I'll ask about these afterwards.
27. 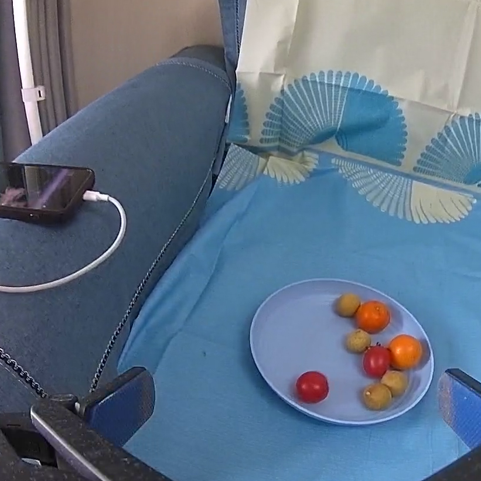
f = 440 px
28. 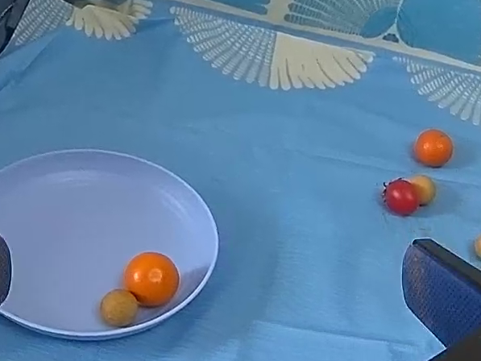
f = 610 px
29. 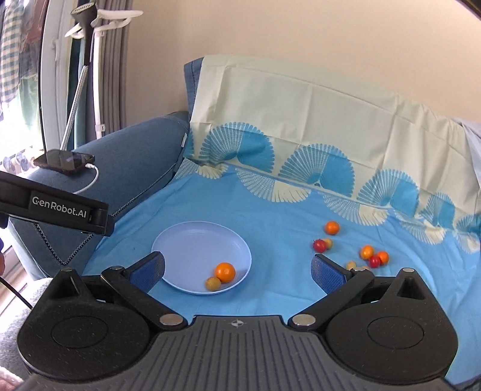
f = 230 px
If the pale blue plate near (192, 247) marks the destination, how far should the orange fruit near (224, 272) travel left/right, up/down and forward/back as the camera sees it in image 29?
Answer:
Left: 2.8in, up: 1.1in and forward: 2.9in
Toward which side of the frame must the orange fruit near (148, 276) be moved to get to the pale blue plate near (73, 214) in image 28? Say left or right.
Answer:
Left
